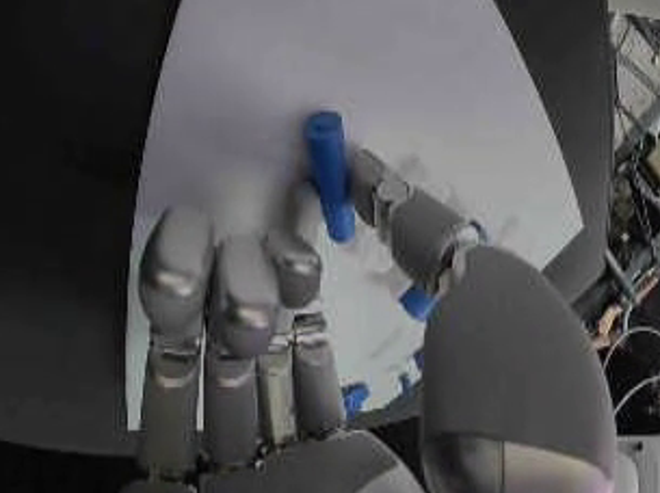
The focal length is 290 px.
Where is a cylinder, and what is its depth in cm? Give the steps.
Pixel: (330, 171)
Edge pixels: (321, 110), (337, 243)
Size in pixels = √((337 − 321)² + (243 − 110)²) = 134 px
True size ≈ 5.3 cm
Distance = focal length × true size / size in pixels = 290 × 5.3 / 134 = 11.5 cm
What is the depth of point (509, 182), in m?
0.171
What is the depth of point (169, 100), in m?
0.082
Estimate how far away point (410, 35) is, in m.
0.094
